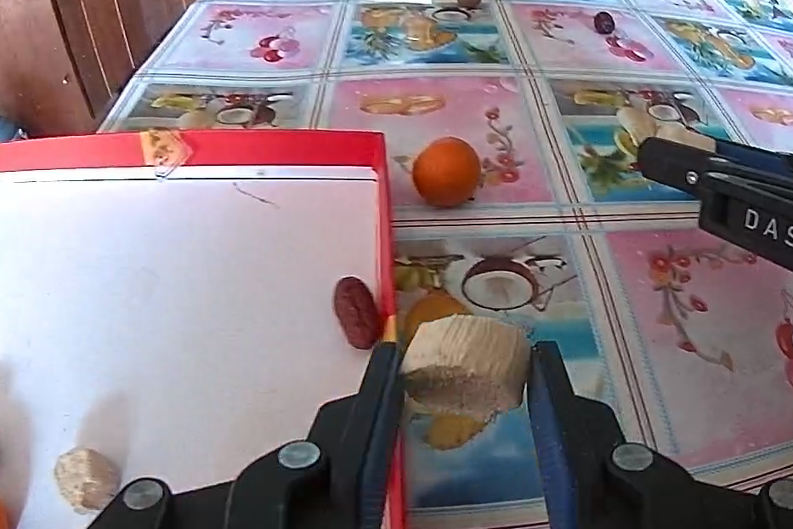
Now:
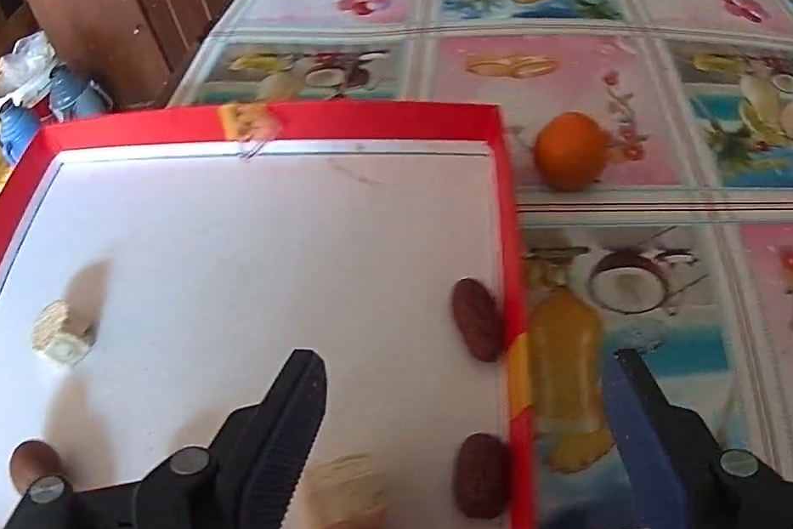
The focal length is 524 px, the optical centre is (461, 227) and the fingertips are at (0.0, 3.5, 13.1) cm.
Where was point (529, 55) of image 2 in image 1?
[419, 95]
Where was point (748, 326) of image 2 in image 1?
[616, 318]
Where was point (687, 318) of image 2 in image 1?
[556, 313]
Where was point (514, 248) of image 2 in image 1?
[390, 257]
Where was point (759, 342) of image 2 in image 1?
[628, 332]
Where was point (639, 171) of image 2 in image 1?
[514, 191]
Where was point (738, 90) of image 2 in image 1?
[614, 120]
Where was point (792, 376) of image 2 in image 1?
[663, 362]
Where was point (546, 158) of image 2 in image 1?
[423, 181]
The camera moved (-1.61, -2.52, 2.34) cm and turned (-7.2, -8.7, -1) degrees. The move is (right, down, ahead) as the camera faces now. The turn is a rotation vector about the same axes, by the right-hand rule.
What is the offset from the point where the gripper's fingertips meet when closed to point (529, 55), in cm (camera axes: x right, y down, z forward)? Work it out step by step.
Same point in image 1: (419, 95)
Lens distortion: too large to triangulate
Depth ~ 29.9 cm
Right of the camera ~ 4.1 cm
Down from the camera ~ -10.2 cm
From the fingertips = (right, down, depth) - fingertips = (4.1, -10.2, 29.9) - (0.0, 3.5, 13.1) = (4.1, -13.7, 16.8) cm
Would closing now pinch that exact spot? no
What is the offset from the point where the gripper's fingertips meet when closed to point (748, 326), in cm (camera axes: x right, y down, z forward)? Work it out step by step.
Same point in image 1: (616, 318)
Lens distortion: too large to triangulate
Depth ~ 18.6 cm
Right of the camera ~ 11.6 cm
Down from the camera ~ 4.0 cm
From the fingertips = (right, down, depth) - fingertips = (11.6, 4.0, 18.6) - (0.0, 3.5, 13.1) = (11.6, 0.5, 5.5) cm
Would closing now pinch that exact spot? no
